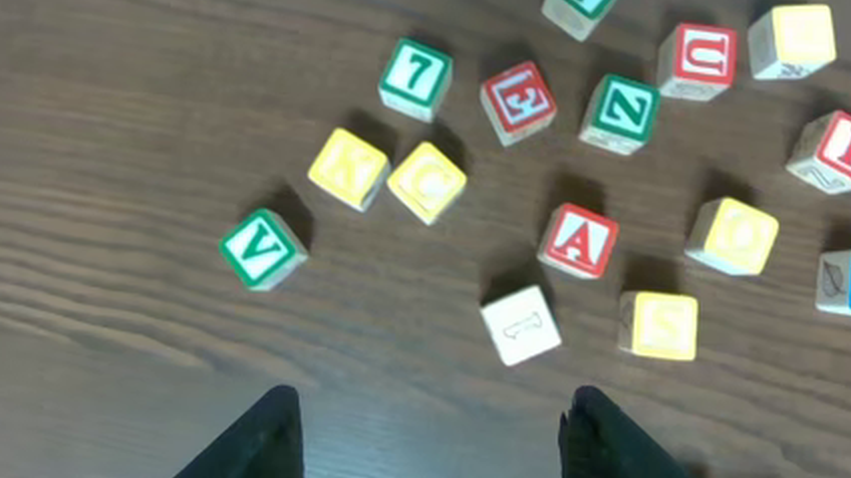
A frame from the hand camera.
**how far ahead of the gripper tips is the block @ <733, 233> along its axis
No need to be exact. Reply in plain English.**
In the pointing direction, the distance still to close between the jaws and the block @ <733, 233> is 8in.

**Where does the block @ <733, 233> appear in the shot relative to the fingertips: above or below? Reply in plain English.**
The block @ <733, 233> appears above the fingertips in the shot.

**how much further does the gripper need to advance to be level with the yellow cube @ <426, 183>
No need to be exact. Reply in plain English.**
The axial distance from the jaws to the yellow cube @ <426, 183> is 9in.

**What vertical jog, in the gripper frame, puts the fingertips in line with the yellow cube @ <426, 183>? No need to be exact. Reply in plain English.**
The gripper's vertical error to the yellow cube @ <426, 183>, expressed in its own frame, is 3in down.

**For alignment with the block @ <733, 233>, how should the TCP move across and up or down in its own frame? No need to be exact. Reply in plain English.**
Aligning the claw with the block @ <733, 233> in the gripper's own frame takes 6in to the right and 3in down.

